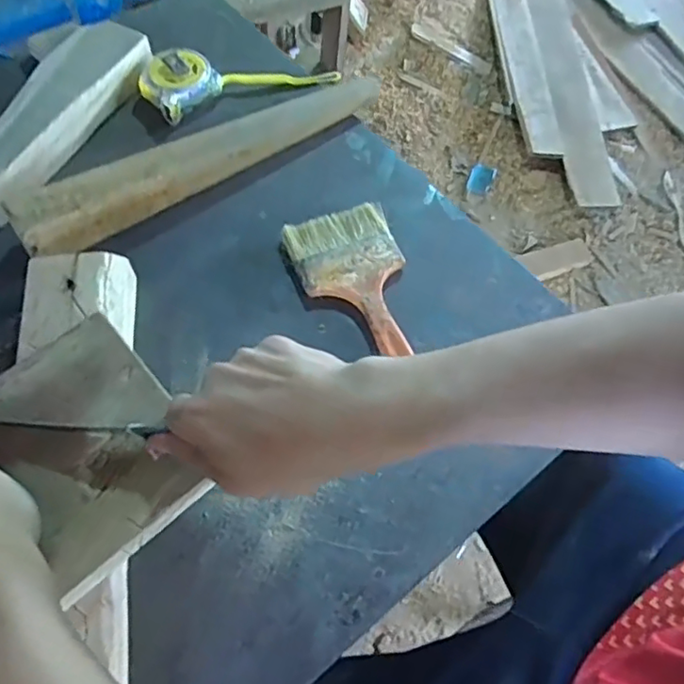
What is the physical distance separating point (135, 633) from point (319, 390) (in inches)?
8.00

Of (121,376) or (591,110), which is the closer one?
(121,376)

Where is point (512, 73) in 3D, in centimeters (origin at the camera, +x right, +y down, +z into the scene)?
(49.6, -78.5, 173.6)

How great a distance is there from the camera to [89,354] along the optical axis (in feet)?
1.30

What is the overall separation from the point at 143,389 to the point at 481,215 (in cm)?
135.6

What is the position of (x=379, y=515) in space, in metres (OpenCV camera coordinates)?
(0.026, 0.122, 0.418)

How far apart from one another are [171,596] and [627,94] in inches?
79.04

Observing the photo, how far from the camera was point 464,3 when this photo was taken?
193.8 cm

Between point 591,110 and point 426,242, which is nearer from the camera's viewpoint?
point 426,242

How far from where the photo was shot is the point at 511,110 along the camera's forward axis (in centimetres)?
178.1

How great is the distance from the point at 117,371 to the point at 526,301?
13.18 inches

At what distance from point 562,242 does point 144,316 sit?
130.7 centimetres

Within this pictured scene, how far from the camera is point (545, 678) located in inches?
16.56

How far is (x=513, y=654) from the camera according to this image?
1.454 ft

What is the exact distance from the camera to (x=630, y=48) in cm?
191.7

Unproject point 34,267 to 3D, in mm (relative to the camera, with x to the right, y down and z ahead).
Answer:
(-236, -57, 456)

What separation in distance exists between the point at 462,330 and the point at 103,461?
290mm

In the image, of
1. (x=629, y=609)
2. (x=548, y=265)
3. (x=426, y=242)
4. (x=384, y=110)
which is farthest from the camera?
(x=384, y=110)

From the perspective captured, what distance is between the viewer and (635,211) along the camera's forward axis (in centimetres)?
159.5

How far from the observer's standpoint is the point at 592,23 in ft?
6.50

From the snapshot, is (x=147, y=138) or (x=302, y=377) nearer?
(x=302, y=377)

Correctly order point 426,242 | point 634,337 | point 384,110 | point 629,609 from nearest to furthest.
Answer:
1. point 634,337
2. point 629,609
3. point 426,242
4. point 384,110

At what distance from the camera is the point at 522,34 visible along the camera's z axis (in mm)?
1852
